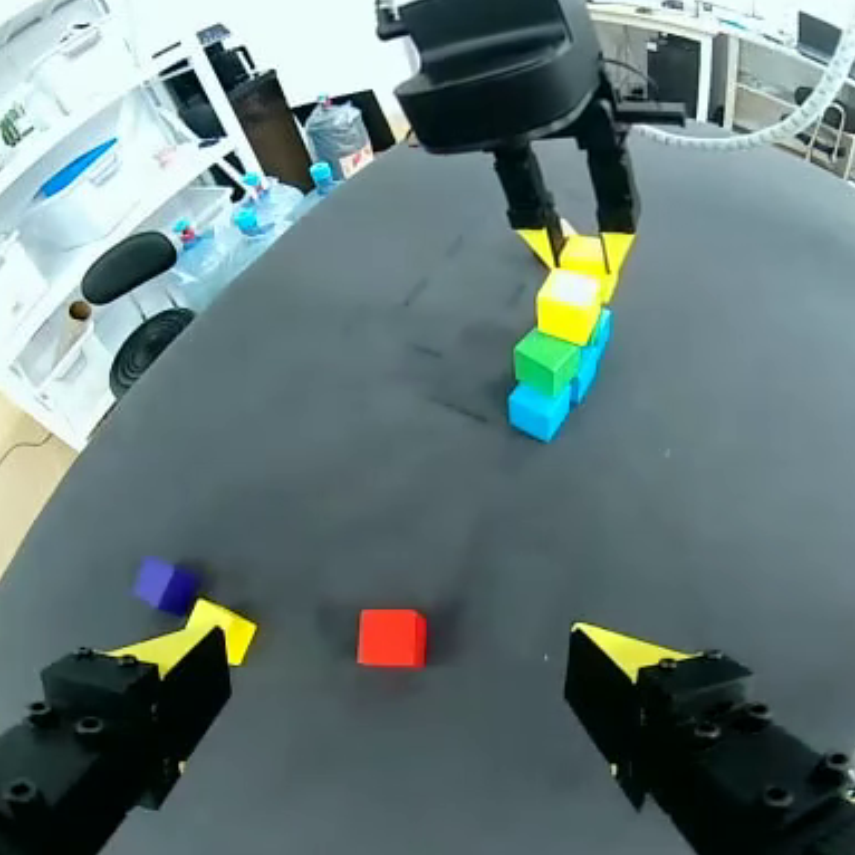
What depth does the camera see the blue cube near (539, 414) at?
(1) 0.127 metres (2) 0.278 metres (3) 1.343 metres (4) 0.611 metres
2
Please work out how wide the red cube near (389, 632) is.
(1) 0.018 metres (2) 0.010 metres (3) 0.034 metres (4) 0.064 metres
3
i need the depth for the purple cube near (173, 588)
(1) 0.283 metres (2) 0.182 metres
1
I want to know how far the green cube near (543, 360) is from the camera.
(1) 0.258 metres (2) 0.131 metres
1
